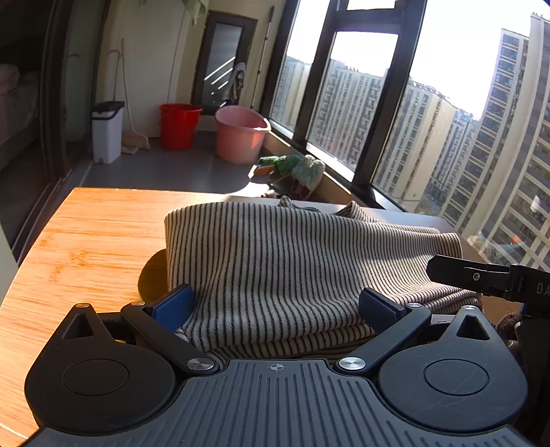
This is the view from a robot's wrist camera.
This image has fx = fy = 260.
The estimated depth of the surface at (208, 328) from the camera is 12 centimetres.
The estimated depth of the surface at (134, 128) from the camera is 171 centimetres.
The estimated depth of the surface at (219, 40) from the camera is 169 centimetres.
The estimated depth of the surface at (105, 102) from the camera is 129 centimetres.
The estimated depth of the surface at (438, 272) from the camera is 16 centimetres.
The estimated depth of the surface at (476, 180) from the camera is 77 centimetres.
